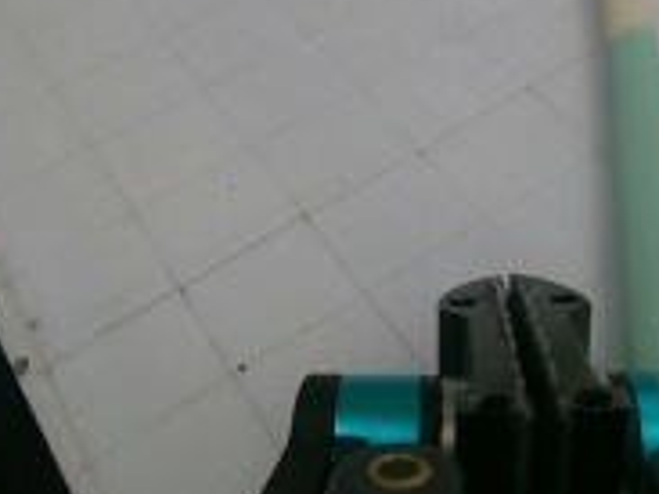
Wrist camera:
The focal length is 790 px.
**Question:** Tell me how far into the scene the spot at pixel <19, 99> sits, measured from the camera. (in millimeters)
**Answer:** 166

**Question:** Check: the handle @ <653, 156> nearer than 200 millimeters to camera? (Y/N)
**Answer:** Y

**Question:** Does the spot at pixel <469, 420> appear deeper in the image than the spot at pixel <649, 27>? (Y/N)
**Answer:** N

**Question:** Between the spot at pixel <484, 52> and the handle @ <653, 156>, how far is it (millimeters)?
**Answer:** 41

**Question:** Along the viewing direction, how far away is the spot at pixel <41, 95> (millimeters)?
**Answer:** 166

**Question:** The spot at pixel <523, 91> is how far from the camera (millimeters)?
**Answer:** 145

